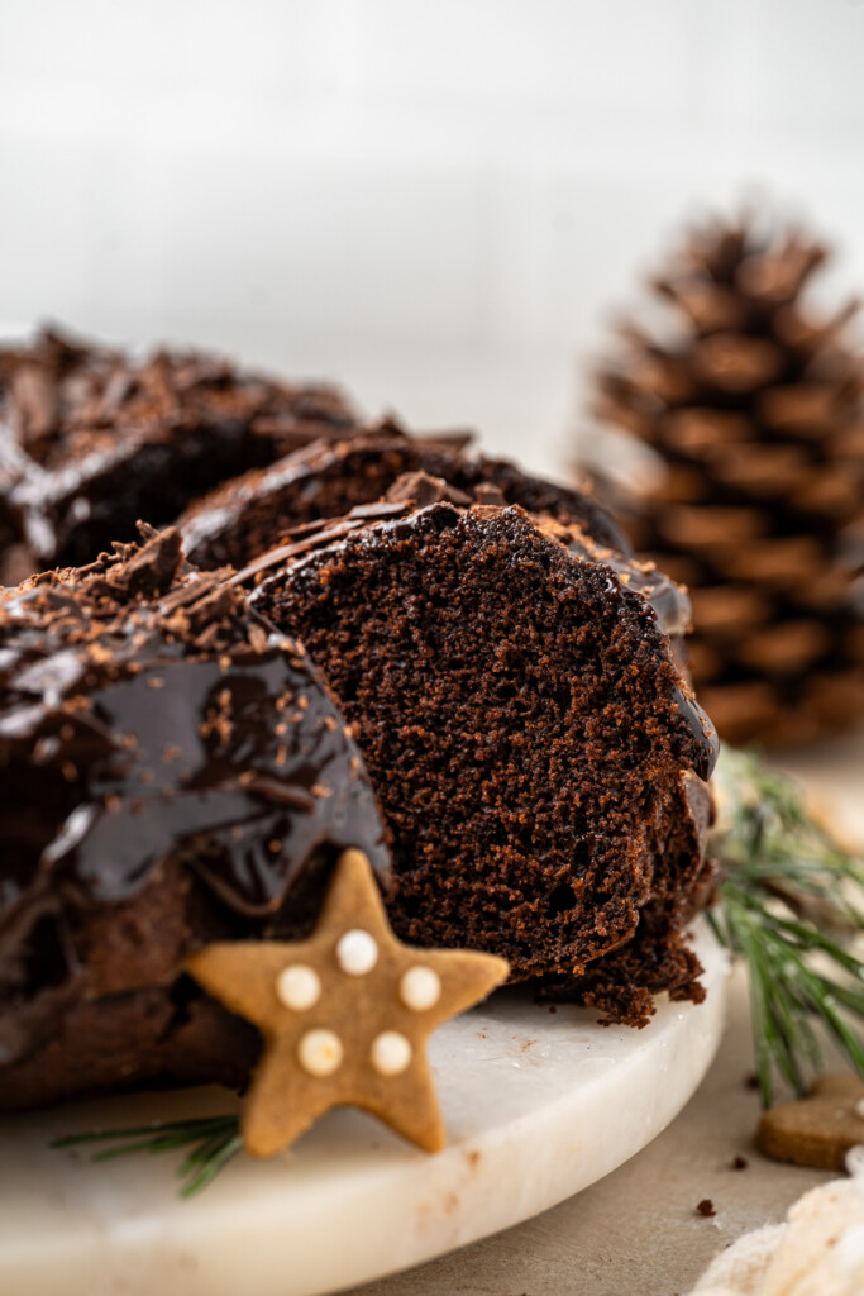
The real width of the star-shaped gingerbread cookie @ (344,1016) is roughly 5 centimeters.
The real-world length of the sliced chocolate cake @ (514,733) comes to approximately 11 centimeters.
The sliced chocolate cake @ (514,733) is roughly 7 centimeters across.
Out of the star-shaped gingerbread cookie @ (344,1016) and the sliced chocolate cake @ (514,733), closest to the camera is the star-shaped gingerbread cookie.
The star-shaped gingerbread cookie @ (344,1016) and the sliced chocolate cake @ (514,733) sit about 8 centimeters from each other.
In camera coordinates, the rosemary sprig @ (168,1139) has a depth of 33 centimeters.
